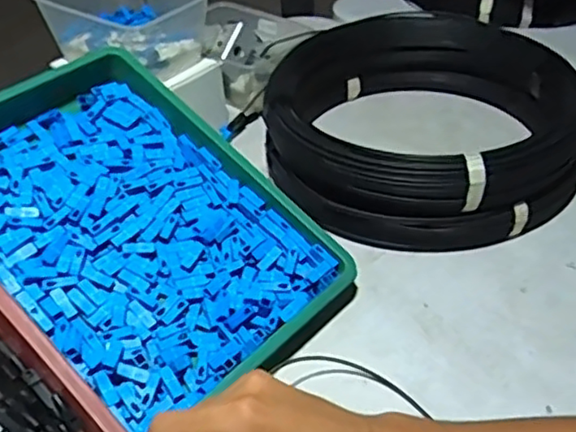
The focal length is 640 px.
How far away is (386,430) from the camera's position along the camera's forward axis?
33.7 cm

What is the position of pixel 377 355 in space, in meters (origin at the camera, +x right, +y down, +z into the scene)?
(0.068, 0.107, 0.490)

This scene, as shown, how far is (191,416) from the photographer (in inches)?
12.54

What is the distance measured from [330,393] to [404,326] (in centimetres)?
8.3

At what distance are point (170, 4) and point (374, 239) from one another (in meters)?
0.358

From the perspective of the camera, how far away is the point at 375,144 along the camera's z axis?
0.746 m

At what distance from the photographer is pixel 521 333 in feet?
1.631

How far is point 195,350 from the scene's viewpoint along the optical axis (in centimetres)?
48.2

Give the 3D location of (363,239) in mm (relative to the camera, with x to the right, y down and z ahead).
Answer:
(69, 21, 589)

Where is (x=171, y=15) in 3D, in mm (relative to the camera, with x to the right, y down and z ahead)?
(-124, -212, 688)

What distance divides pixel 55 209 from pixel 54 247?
34 mm

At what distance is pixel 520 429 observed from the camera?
0.347 meters

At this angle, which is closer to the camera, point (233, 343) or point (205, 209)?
point (233, 343)

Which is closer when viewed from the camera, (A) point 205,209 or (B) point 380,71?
(A) point 205,209

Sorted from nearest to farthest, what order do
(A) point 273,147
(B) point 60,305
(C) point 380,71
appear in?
1. (B) point 60,305
2. (A) point 273,147
3. (C) point 380,71

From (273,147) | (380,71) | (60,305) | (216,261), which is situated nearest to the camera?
(60,305)

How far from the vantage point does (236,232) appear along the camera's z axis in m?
0.540

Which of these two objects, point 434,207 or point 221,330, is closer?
point 221,330

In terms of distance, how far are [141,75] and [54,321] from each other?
0.809 feet

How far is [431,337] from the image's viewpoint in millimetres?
501

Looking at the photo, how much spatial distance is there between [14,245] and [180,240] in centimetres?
12.6

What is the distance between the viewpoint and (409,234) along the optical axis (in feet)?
1.859

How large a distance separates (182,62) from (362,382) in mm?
401
